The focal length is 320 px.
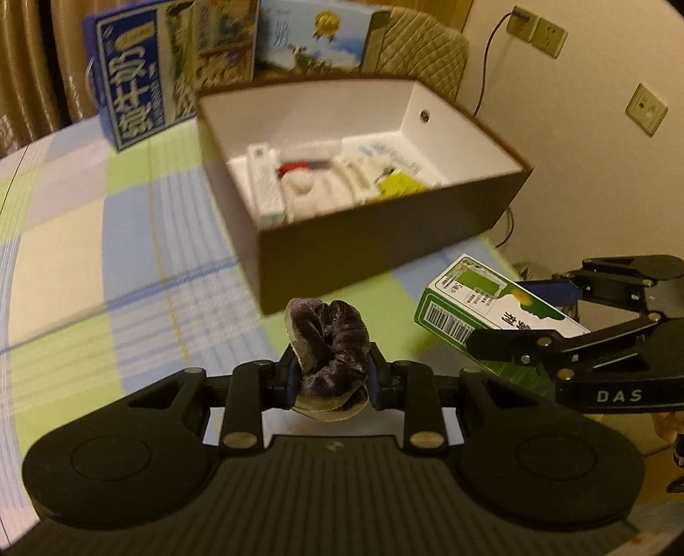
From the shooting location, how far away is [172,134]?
42.6cm

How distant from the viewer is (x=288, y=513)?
0.04 metres

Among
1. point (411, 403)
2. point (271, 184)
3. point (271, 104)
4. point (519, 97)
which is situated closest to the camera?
point (411, 403)

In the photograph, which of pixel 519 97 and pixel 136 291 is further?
pixel 519 97

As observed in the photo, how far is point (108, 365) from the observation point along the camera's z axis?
8.95 inches

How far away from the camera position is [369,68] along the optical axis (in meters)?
0.51

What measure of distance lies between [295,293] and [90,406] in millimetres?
221

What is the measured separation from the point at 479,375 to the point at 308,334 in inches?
2.88

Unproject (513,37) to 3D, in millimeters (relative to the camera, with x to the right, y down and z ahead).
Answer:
(467, -629, 575)

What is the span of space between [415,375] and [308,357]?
54mm

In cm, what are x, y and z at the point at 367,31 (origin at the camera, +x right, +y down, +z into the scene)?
(4.9, -38.9, 40.5)

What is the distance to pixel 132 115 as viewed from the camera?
14.28 inches

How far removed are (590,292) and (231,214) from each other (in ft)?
0.95

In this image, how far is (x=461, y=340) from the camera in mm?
176

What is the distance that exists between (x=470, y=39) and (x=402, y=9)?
0.908ft

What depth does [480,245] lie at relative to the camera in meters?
0.40

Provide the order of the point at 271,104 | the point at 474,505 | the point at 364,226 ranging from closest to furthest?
the point at 474,505
the point at 364,226
the point at 271,104

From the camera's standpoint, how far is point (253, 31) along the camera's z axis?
416 mm

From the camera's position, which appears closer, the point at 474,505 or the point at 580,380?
the point at 474,505

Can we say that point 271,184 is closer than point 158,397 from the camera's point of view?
No

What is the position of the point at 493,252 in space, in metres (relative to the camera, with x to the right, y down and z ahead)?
(0.210, -0.029, 0.394)

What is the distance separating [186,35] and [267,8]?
0.17 meters

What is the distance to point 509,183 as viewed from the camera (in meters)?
0.32
